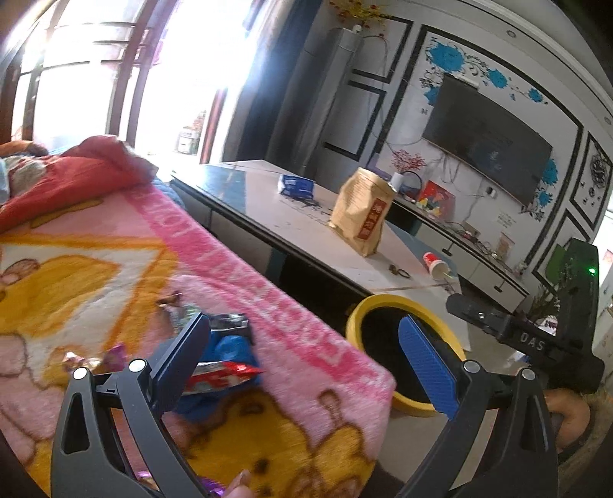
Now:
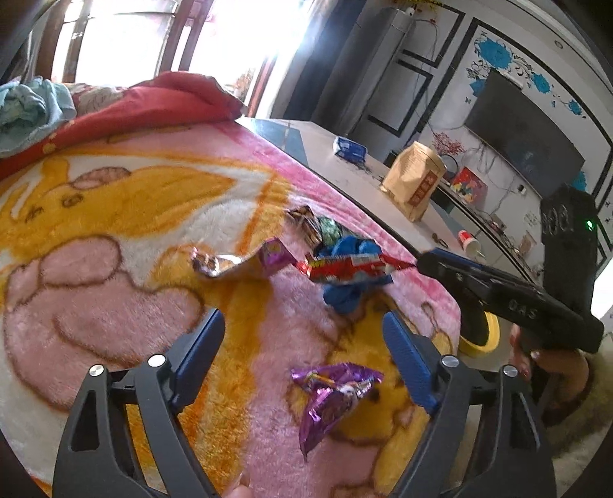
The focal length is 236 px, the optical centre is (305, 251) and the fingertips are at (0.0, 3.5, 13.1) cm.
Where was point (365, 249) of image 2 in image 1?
[223, 348]
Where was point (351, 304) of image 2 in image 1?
[203, 412]
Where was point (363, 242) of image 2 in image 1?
[225, 337]
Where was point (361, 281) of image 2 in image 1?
[207, 391]
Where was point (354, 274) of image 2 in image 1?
[195, 385]
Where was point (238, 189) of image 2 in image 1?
[119, 277]
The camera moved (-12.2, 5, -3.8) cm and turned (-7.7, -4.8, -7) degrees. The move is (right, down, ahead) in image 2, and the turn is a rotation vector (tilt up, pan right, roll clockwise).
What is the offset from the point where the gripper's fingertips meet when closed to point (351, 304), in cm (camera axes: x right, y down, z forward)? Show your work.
Same point in image 1: (203, 412)
Lens distortion: too large to triangulate
Depth: about 19.9 cm
Right of the camera: about 4.0 cm
Down from the camera: about 4.6 cm
Offset = (right, down, depth) - fingertips = (4.0, 4.6, 19.9) - (0.0, 3.5, 13.1) = (4.0, 1.1, 6.8) cm
Would closing now pinch that exact spot? no
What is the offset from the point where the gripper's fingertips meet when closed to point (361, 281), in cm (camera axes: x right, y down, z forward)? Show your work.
Same point in image 1: (207, 391)
Lens distortion: too large to triangulate
Depth: about 20.3 cm
Right of the camera: about 5.0 cm
Down from the camera: about 2.6 cm
Offset = (right, down, depth) - fingertips = (5.0, 2.6, 20.3) - (0.0, 3.5, 13.1) = (5.0, -0.9, 7.2) cm
Would closing now pinch that exact spot? no
